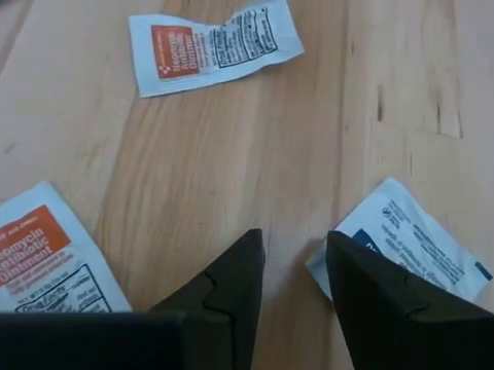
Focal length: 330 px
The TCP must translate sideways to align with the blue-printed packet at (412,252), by 4 centimeters to the right.
